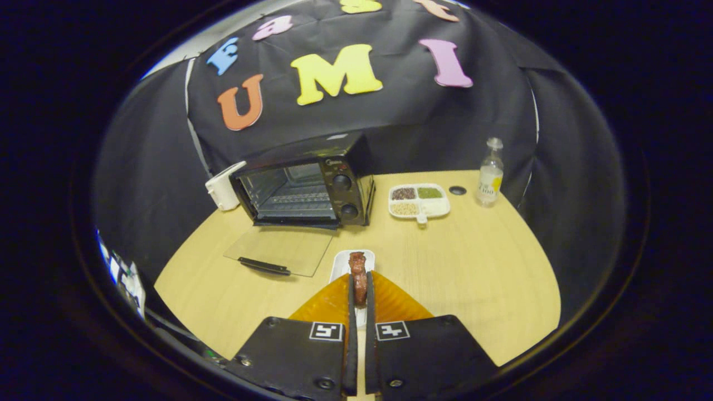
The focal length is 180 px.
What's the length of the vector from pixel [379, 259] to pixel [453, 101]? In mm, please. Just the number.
662
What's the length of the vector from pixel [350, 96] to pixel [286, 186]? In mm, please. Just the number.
451
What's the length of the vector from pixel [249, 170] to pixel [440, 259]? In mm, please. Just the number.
469
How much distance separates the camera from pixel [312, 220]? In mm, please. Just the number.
423
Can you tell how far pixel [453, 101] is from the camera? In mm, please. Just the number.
494
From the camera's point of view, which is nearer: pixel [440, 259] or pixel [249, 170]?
pixel [440, 259]
